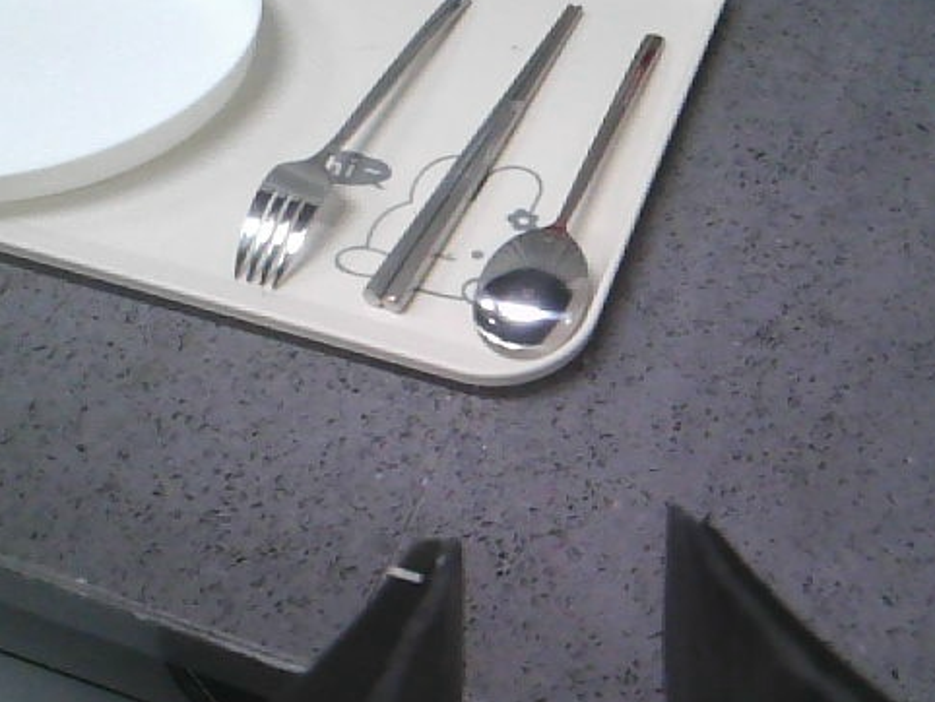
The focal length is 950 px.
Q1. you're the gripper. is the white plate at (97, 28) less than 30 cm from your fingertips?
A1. No

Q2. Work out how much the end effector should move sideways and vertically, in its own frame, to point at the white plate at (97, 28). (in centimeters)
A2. The gripper should go 20.0 cm to the left and 5.3 cm up.

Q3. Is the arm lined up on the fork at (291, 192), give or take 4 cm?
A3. No

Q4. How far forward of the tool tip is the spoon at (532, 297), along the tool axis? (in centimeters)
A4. Still 20.1 cm.

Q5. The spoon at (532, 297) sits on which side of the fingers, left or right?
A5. That's left.

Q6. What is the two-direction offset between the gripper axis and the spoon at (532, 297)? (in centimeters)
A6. The sideways and vertical offset from the gripper's axis to the spoon at (532, 297) is 1.1 cm to the left and 2.5 cm down.

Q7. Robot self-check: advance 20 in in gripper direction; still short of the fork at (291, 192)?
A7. No

